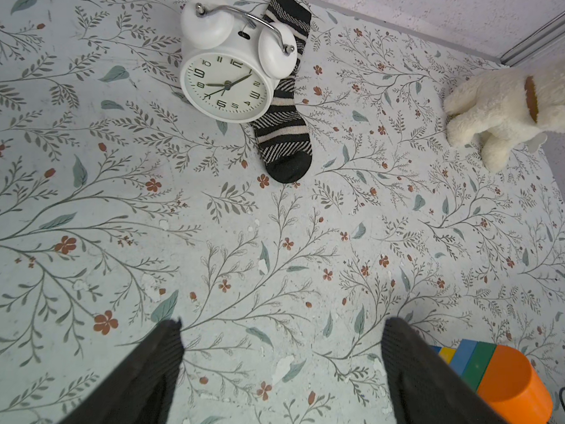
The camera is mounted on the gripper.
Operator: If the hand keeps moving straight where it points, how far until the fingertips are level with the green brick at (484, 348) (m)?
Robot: 0.133m
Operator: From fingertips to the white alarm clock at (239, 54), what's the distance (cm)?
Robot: 24.0cm
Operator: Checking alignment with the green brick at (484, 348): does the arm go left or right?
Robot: right
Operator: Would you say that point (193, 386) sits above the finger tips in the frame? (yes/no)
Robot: no
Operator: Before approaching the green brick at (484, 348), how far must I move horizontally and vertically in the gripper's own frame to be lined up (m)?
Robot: right: 0.215m and down: 0.212m
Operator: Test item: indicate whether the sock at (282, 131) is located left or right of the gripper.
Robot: left
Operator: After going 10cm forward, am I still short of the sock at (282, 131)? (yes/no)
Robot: yes
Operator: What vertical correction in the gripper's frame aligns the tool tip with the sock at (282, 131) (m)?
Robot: down: 0.036m
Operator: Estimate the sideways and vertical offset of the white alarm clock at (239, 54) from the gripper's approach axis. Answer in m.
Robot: left: 0.047m and up: 0.061m
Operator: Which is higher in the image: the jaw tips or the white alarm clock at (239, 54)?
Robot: the white alarm clock at (239, 54)
